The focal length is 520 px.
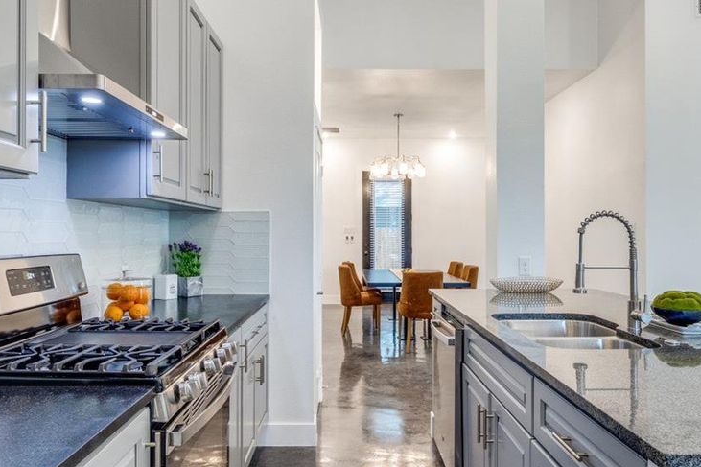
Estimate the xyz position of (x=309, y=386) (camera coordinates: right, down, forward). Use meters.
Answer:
(-0.25, 0.95, 3.22)

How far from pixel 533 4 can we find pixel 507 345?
2688 mm

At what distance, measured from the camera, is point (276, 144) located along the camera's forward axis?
3273mm

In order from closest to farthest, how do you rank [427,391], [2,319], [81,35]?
[2,319] < [81,35] < [427,391]

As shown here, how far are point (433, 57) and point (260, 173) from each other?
2.95 m

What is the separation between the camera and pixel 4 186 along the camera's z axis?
1.77m

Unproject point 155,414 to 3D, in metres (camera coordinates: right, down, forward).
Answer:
(-0.48, 0.45, 1.29)

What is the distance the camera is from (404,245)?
9382 millimetres

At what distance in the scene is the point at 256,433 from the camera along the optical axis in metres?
2.79

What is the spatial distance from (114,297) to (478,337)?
5.05 feet

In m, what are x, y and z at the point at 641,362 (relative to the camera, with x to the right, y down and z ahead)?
(0.77, 0.34, 1.40)

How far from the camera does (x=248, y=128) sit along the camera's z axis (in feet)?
10.7

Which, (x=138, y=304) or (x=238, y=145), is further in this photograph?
(x=238, y=145)

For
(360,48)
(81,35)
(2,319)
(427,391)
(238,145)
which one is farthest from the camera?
(360,48)

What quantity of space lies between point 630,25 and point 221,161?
13.2 feet

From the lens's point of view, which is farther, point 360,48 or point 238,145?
point 360,48

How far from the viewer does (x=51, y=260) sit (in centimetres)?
193

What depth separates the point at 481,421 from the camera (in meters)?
2.09

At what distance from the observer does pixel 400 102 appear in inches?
272

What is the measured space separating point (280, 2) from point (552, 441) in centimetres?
292

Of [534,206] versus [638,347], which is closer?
[638,347]

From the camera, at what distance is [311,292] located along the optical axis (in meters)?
3.24

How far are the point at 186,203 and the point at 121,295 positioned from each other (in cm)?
60
